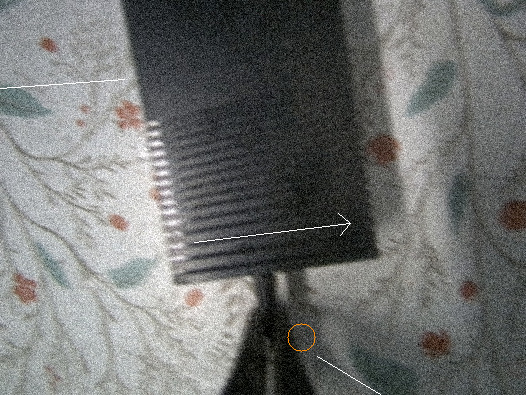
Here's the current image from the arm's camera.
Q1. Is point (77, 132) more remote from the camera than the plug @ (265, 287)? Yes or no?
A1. yes

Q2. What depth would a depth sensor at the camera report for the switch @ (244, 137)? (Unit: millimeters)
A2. 70

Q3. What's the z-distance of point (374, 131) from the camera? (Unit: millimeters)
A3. 86

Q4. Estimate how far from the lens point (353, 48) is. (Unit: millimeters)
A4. 84

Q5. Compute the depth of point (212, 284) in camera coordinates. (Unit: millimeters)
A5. 104

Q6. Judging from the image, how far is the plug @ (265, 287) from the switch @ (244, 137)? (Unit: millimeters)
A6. 53

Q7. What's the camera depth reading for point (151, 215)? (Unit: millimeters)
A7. 105

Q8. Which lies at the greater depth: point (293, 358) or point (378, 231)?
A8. point (378, 231)

